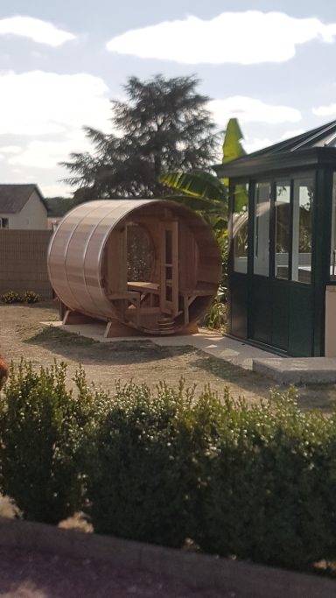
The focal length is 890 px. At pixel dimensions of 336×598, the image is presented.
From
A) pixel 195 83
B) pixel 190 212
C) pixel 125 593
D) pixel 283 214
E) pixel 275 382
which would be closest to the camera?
pixel 125 593

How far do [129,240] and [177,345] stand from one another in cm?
703

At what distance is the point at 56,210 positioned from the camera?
6172cm

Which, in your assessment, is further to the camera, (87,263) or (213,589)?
(87,263)

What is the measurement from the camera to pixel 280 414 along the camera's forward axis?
5055mm

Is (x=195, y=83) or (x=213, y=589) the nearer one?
(x=213, y=589)

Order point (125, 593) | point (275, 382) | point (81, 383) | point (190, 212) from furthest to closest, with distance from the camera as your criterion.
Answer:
point (190, 212), point (275, 382), point (81, 383), point (125, 593)

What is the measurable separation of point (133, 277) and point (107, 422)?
14.6 meters

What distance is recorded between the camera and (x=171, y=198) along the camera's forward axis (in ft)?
56.7

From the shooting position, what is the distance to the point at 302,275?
11781 millimetres

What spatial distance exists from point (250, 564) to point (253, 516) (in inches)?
9.9

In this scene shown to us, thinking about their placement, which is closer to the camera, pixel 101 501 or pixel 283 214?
pixel 101 501

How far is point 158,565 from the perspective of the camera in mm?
4820

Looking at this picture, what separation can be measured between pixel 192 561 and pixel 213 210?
13.1 m

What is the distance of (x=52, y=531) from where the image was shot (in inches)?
202

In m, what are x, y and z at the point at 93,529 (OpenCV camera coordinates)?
(-0.44, 1.35, 5.25)

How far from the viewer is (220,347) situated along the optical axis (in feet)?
43.6

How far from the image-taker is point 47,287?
22422 millimetres

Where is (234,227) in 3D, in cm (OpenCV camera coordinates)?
(109, -117, 1452)

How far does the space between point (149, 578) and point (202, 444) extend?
776 millimetres

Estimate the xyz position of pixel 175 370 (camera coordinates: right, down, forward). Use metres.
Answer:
(0.09, 0.91, 11.34)

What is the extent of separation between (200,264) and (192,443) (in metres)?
10.3

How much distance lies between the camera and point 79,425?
5590mm
